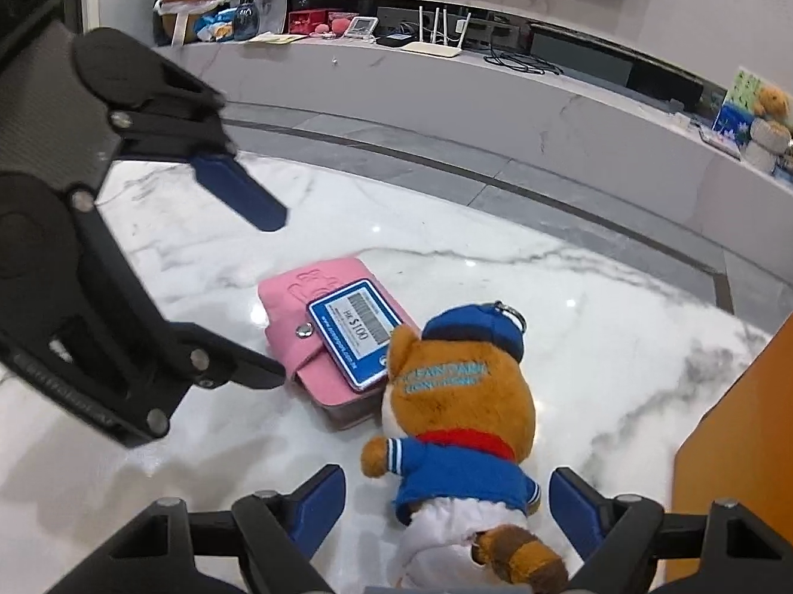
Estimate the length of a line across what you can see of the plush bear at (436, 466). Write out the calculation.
Physical span ≈ 6.2 cm
Opposite edges: (372, 477), (531, 450)
Span in pixels = √((531 - 372)² + (477 - 450)²) = 161 px
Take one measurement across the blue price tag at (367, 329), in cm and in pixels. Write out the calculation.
Physical span ≈ 3.7 cm
Opposite edges: (329, 351), (395, 313)
Span in pixels = √((395 - 329)² + (351 - 313)²) = 76 px
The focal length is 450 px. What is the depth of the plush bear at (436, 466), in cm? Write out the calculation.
Distance from the camera = focal length × physical span / span in pixels = 450 × 6.2 / 161 = 17.3 cm
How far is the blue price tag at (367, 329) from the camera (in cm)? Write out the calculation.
Distance from the camera = focal length × physical span / span in pixels = 450 × 3.7 / 76 = 21.9 cm
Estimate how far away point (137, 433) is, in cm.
10.1
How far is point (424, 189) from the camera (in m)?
1.16
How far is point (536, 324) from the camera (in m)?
0.28
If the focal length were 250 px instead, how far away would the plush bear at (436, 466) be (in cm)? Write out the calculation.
Distance from the camera = focal length × physical span / span in pixels = 250 × 6.2 / 161 = 9.6 cm
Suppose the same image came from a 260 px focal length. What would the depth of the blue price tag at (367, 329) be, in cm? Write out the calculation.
Distance from the camera = focal length × physical span / span in pixels = 260 × 3.7 / 76 = 12.7 cm
